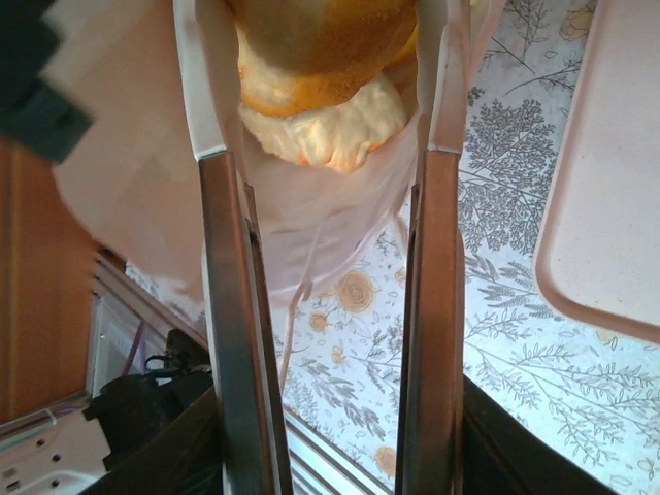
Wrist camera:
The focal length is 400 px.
<question>Distance between point column 135, row 352 and point column 552, row 42 please
[centimetres]</question>
<answer>63.0 cm</answer>
<question>Which one is closer to the lens, the spot @ column 320, row 62 or point column 552, row 42, in this image?</question>
<answer>The spot @ column 320, row 62</answer>
<question>Find the distance between point column 386, row 465 and the spot @ column 320, row 62. [centimetres]</question>
<answer>35.9 cm</answer>
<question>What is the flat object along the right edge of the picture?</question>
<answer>It is a pale pink tray with a raised rim and a rounded corner.</answer>
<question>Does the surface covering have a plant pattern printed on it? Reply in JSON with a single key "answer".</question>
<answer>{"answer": "yes"}</answer>
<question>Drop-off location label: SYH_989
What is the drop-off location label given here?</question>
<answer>The drop-off location label is SYH_989.</answer>
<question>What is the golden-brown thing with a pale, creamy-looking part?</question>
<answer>a bread roll or bun, possibly a toy</answer>
